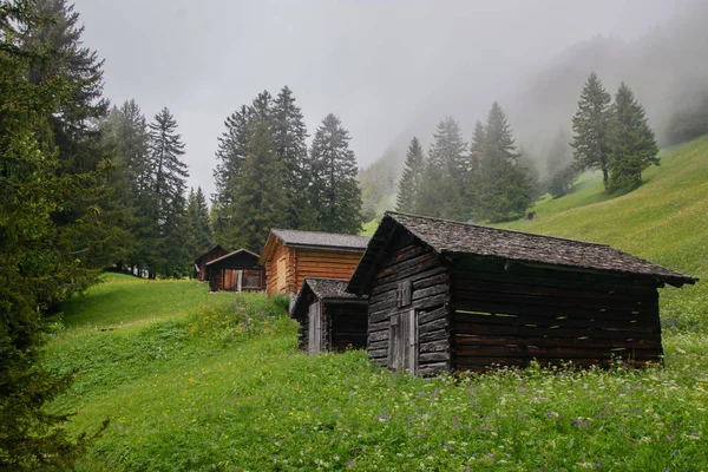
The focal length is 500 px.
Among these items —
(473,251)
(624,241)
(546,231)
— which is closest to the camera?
(473,251)

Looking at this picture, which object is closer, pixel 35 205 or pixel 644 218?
pixel 35 205

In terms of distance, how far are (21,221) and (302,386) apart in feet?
32.5

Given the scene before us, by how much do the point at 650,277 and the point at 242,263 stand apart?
3842 centimetres

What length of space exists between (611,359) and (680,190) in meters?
42.4

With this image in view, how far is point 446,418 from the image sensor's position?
9.40 metres

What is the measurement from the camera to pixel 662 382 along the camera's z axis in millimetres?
11164

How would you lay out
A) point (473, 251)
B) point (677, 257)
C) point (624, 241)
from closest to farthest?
point (473, 251)
point (677, 257)
point (624, 241)

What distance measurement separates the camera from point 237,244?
175 ft

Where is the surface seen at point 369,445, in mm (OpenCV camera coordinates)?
(292, 3842, 9141)

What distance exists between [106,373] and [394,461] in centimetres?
1970

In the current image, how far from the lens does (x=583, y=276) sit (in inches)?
641

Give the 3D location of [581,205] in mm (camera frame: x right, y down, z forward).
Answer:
(29598, -3921, 64938)

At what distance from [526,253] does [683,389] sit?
6122mm

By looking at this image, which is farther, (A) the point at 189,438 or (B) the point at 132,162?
(B) the point at 132,162

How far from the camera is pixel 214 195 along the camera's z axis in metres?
65.6

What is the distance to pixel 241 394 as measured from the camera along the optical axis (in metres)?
15.4

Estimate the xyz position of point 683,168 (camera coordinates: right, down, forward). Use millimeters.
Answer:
(39977, -8224, 60406)

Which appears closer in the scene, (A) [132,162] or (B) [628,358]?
(B) [628,358]

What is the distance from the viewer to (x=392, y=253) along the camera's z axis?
18.5 m

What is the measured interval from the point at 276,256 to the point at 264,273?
10.2m

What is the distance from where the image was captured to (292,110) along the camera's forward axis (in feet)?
206

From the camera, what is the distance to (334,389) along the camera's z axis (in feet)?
45.3
